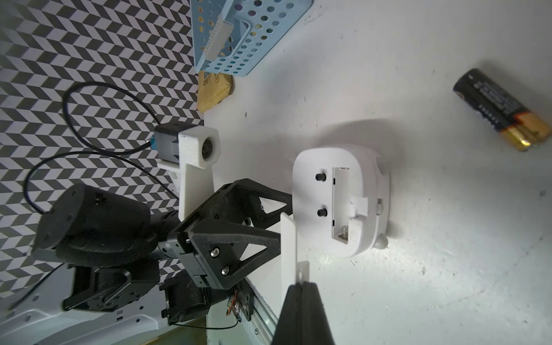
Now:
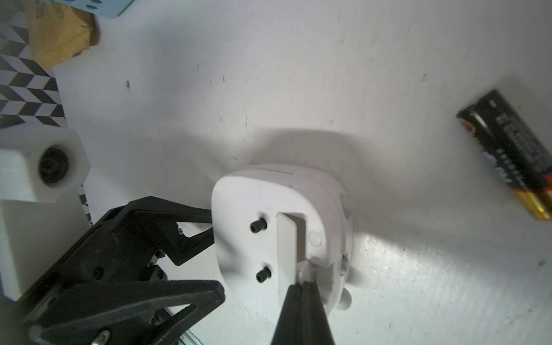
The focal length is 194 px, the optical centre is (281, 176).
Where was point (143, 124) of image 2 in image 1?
[251, 137]
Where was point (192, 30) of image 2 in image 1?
[288, 74]
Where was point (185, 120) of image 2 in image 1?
[278, 129]
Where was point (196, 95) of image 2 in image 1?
[286, 112]
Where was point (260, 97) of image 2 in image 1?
[326, 105]
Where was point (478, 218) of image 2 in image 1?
[483, 163]
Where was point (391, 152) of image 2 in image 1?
[413, 126]
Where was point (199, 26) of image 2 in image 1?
[292, 71]
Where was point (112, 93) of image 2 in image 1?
[235, 120]
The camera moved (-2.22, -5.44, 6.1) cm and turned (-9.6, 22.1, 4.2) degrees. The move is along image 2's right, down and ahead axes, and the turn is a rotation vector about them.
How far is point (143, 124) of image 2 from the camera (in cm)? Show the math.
In image 1: (251, 137)
Lens distortion: small
Corrected for the turn = (251, 137) rotated by (9.6, -22.1, -4.2) degrees = (155, 98)
Parallax in y = 98 - 124 = -26 px
Pixels from centre = 98 - 176 = -78 px
Depth = (focal length * move down - pixels from centre * move ahead) / parallax = (194 * (-5.44) - (-78) * 6.1) / (-26) = (-1055.36 - (-475.8)) / (-26) = -579.56 / (-26) = 22.3 cm
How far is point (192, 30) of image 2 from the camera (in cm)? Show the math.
In image 1: (288, 74)
Lens distortion: small, but non-square pixels can throw off triangulation
Depth ~ 15.8 cm
